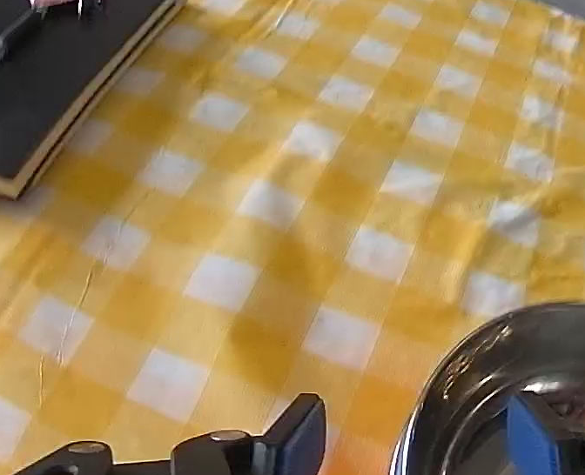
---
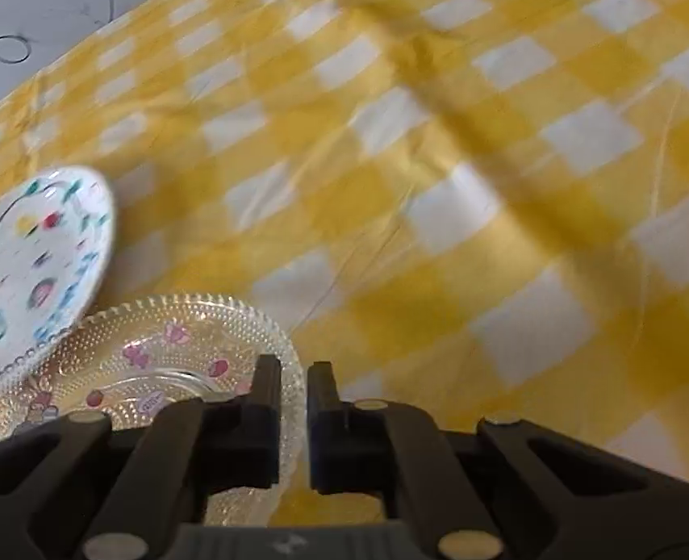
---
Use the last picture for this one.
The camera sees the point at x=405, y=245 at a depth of 21.1 cm.
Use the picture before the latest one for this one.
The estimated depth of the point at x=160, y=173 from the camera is 34.8 cm.
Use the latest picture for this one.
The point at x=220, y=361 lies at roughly 17.2 cm from the camera.
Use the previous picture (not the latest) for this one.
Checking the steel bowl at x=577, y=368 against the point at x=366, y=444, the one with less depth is the steel bowl at x=577, y=368.
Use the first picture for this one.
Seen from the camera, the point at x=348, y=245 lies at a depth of 32.7 cm.
